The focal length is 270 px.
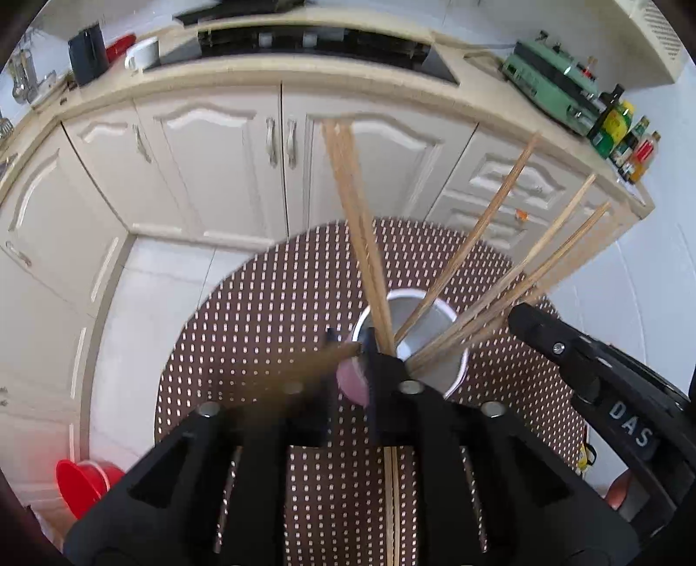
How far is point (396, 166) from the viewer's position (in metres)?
0.589

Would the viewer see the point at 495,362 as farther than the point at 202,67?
No

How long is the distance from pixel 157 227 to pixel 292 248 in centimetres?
94.6

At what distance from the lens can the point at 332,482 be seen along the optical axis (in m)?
0.194

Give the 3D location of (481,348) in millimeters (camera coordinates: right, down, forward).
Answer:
(155, 93, 279)

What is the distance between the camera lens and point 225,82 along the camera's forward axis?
1.297 ft

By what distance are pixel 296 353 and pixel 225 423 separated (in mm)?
197

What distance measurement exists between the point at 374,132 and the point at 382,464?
56.3 cm

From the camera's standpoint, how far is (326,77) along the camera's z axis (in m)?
0.396

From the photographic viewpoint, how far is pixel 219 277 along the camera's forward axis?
0.994 meters

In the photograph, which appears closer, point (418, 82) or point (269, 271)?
point (269, 271)

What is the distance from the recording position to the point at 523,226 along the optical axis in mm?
706

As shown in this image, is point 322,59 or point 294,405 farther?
point 322,59

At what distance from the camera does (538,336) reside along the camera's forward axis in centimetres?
10.2

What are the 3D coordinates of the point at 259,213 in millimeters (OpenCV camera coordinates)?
(-285, -173, 800)

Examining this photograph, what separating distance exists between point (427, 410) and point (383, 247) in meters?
0.269

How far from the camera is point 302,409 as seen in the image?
0.227ft

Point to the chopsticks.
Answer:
(500, 301)
